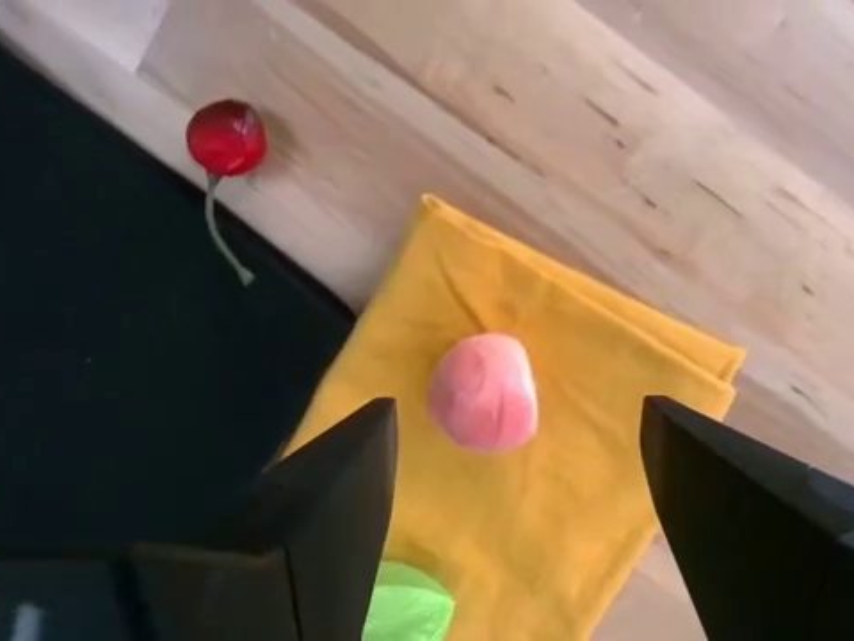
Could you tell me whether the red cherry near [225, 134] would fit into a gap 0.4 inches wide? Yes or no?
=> no
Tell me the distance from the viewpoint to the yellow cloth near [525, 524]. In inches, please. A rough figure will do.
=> 7 inches
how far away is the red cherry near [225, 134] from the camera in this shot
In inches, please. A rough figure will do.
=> 6 inches
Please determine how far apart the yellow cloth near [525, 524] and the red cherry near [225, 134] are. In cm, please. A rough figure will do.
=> 15 centimeters
